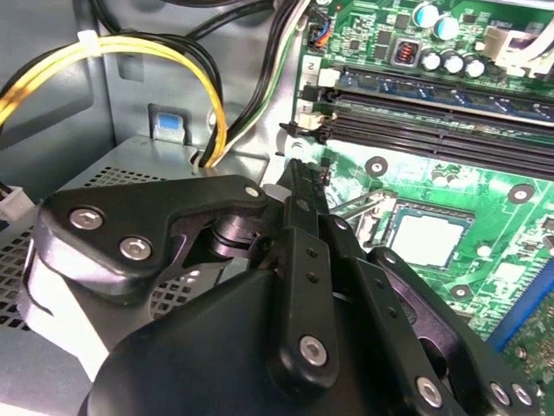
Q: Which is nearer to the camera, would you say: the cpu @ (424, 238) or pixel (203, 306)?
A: pixel (203, 306)
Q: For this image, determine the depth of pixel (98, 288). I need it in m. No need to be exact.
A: 0.07
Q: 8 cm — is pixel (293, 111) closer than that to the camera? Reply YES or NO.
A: NO
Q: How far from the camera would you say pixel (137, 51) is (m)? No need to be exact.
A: 0.11
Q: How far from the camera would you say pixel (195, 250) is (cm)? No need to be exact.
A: 11
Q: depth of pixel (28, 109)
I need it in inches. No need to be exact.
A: 6
